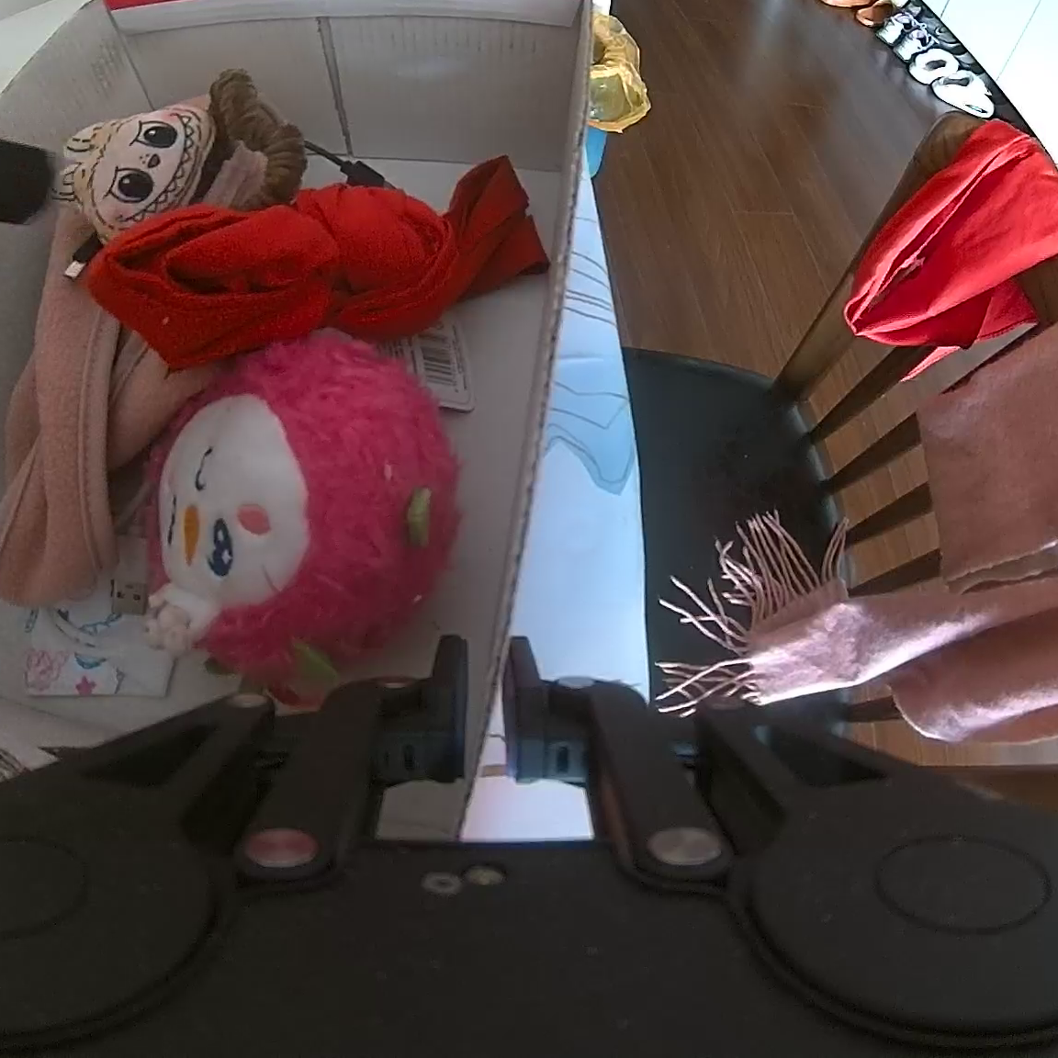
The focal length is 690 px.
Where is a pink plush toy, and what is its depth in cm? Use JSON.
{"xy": [304, 504], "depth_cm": 14.8}
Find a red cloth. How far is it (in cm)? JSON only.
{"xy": [212, 285], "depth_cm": 15.6}
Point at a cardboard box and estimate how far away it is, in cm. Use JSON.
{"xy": [416, 69], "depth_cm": 24.2}
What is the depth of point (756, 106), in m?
1.398
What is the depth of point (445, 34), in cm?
22.4
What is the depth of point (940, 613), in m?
0.374
